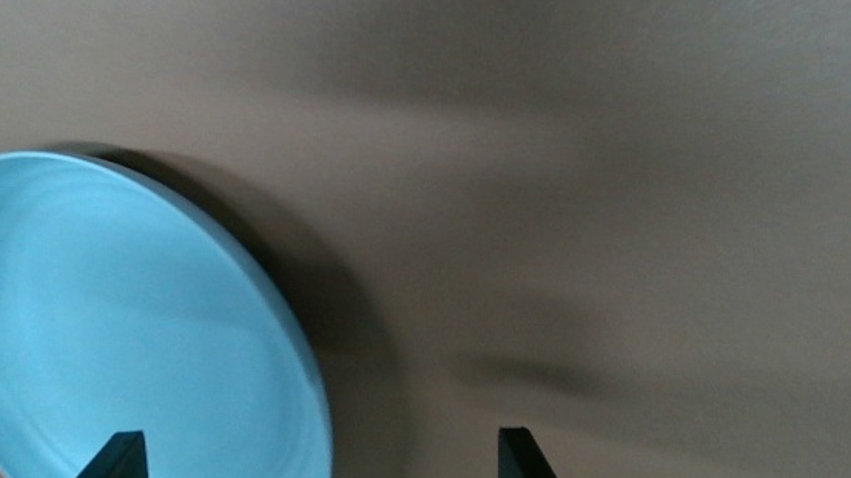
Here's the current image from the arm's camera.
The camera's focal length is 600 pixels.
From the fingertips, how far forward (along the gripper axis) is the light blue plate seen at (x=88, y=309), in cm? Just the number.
9.3
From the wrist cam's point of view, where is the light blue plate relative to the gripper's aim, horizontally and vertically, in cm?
10.6 to the left and 1.1 up
